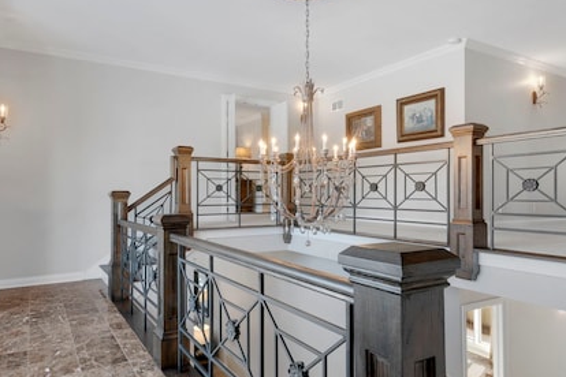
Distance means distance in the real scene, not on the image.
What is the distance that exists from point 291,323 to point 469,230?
10.0ft

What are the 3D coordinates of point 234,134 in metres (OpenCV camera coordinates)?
(-0.81, -0.87, 6.08)

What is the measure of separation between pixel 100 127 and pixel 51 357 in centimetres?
328

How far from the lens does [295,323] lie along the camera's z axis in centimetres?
537

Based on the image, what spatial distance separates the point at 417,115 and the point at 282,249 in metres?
2.61

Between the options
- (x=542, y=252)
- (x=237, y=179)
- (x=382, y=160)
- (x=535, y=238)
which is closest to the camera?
(x=542, y=252)

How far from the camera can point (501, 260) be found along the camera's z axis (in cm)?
311

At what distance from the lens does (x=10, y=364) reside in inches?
93.3

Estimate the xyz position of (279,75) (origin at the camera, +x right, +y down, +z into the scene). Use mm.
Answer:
(-81, -1803, 6087)

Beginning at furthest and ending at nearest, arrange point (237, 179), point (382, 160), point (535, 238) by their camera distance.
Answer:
point (382, 160) > point (237, 179) > point (535, 238)

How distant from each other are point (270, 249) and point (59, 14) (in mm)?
3565

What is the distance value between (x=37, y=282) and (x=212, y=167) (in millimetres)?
2813

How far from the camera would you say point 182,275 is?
2234 mm

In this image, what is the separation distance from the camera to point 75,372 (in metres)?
2.27

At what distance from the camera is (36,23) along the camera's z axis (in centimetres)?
395

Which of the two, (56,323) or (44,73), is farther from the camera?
(44,73)

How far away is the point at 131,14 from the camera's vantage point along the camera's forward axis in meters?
3.86

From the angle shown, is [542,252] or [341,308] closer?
[542,252]

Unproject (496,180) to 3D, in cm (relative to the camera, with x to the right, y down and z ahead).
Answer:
(285, -10, 538)

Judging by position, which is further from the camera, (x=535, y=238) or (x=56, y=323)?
(x=535, y=238)

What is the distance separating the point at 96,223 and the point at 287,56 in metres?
3.45

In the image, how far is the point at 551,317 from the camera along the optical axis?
559 centimetres

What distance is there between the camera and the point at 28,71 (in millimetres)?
4465
